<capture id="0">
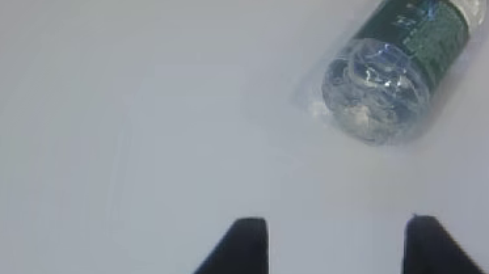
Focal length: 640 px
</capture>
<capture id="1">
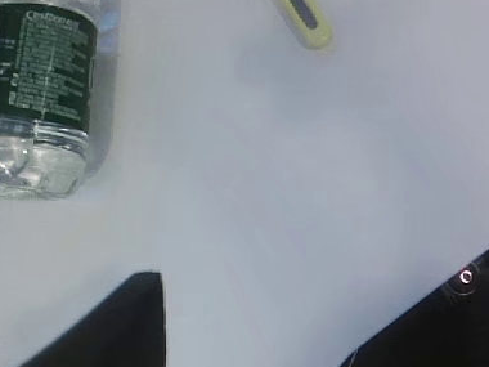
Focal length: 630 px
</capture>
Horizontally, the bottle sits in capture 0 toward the right.
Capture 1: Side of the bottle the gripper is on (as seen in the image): right
